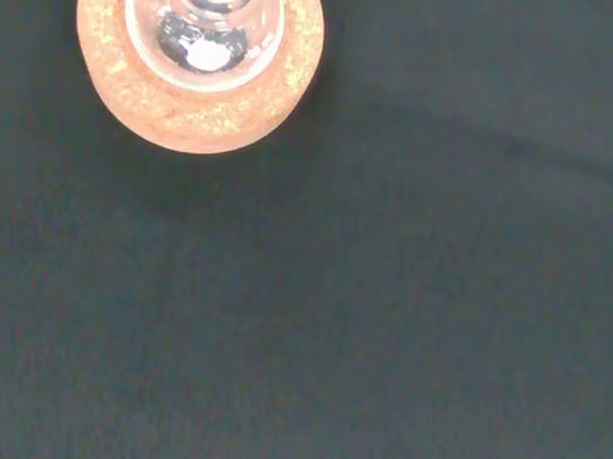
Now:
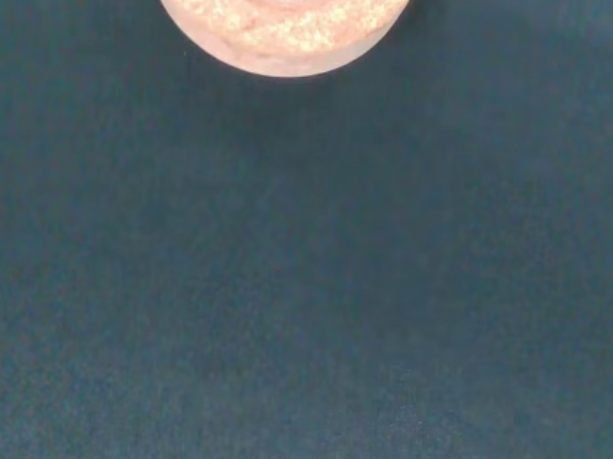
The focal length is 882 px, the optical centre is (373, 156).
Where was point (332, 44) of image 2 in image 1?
[238, 129]
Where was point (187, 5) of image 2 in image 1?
[119, 97]
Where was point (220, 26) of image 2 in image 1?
[146, 115]
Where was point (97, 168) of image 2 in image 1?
[38, 231]
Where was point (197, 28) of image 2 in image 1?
[127, 115]
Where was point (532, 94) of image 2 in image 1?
[408, 168]
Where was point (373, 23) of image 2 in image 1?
[273, 112]
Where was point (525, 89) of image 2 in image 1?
[402, 163]
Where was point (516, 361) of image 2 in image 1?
[393, 391]
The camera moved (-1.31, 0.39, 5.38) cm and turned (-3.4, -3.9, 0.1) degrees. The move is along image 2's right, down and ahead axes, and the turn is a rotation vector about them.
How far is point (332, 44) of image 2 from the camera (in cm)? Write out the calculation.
In image 1: (238, 129)
Lens distortion: small
With the camera's turn undone = (238, 129) rotated by (3.4, 3.9, -0.1) degrees = (298, 77)
Parallax in x = 298 - 332 = -34 px
Pixels from centre = 298 - 373 = -75 px
Depth = (focal length * move right - pixels from centre * move ahead) / parallax = (882 * (-1.31) - (-75) * 5.38) / (-34) = (-1155.42 - (-403.5)) / (-34) = -751.92 / (-34) = 22.1 cm
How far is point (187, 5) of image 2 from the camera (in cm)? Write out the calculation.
In image 1: (119, 97)
Lens distortion: small
With the camera's turn undone = (119, 97) rotated by (3.4, 3.9, -0.1) degrees = (181, 46)
Parallax in y = 46 - 5 = 41 px
Pixels from centre = 46 - 156 = -110 px
Depth = (focal length * move down - pixels from centre * move ahead) / parallax = (882 * 0.39 - (-110) * 5.38) / 41 = (343.98 - (-591.8)) / 41 = 935.78 / 41 = 22.8 cm
